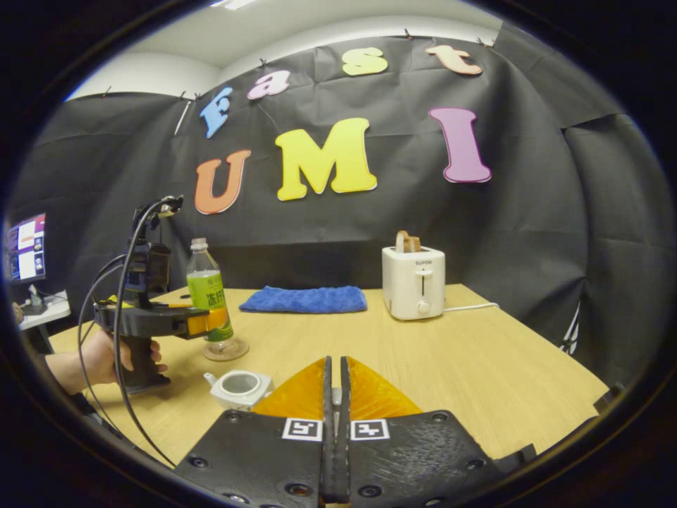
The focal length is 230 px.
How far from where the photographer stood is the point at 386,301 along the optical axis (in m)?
0.594

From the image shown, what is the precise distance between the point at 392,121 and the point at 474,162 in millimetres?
315

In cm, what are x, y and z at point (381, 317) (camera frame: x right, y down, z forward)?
(10.1, 17.1, 50.7)

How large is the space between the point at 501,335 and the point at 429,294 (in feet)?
0.631

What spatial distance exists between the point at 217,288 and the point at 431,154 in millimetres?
684

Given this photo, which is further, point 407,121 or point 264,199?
point 264,199

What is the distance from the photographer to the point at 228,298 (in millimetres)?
711

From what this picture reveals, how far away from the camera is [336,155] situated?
0.706m

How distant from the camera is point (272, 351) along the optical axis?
366mm

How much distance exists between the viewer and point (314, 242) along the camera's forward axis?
74.6 centimetres

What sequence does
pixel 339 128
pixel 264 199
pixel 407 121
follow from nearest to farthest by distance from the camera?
pixel 407 121 < pixel 339 128 < pixel 264 199

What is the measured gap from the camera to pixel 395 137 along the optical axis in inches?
24.85

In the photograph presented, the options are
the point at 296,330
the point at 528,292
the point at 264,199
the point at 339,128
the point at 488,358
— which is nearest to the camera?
the point at 488,358

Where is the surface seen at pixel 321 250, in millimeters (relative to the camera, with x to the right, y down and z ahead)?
(-55, -15, 744)

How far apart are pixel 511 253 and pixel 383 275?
1.402ft

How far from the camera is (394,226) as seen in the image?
0.674m

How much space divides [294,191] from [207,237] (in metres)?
0.456

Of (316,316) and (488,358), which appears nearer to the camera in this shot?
(488,358)

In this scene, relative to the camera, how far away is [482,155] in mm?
523

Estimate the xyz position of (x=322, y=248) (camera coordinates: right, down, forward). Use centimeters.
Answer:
(-5.2, -2.2, 74.1)

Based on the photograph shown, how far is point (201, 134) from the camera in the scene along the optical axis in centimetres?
89.1

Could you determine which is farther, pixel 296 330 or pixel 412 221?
pixel 412 221

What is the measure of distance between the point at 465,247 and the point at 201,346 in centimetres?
76.5
